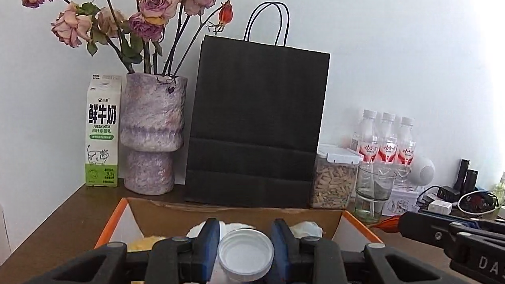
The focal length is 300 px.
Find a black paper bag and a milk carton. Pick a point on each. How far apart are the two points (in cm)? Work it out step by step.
Black paper bag: at (259, 101), depth ~ 57.6 cm
Milk carton: at (105, 88), depth ~ 55.1 cm
Gap in the image plane ~ 31.2 cm
Depth gap = 57.6 - 55.1 = 2.5 cm
Straight-line distance = sqrt(gap in the image plane**2 + depth gap**2) = sqrt(31.2**2 + 2.5**2) = 31.3 cm
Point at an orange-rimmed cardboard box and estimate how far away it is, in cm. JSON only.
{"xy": [136, 219], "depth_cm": 39.1}
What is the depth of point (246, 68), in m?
0.57
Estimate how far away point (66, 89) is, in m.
0.62
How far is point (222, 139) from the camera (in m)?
0.58
